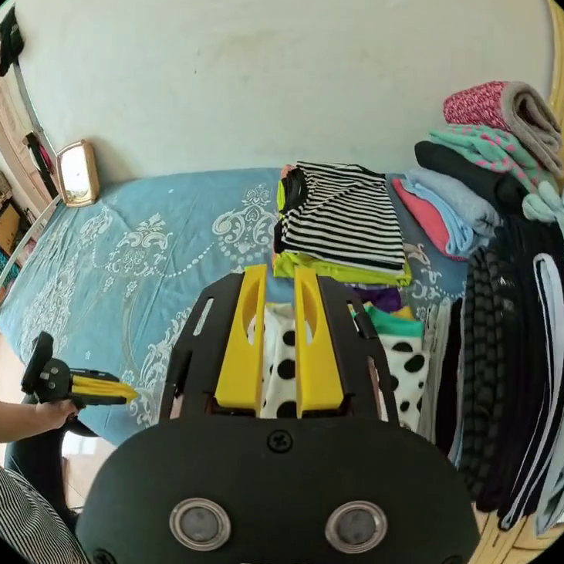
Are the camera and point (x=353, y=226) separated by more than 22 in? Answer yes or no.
No.
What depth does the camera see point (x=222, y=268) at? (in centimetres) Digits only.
47.8
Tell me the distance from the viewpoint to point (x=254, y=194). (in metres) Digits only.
0.622
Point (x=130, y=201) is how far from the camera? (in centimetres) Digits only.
69.6
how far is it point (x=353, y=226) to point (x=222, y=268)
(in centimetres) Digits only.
30.0
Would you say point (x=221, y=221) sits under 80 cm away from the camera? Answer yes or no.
Yes.
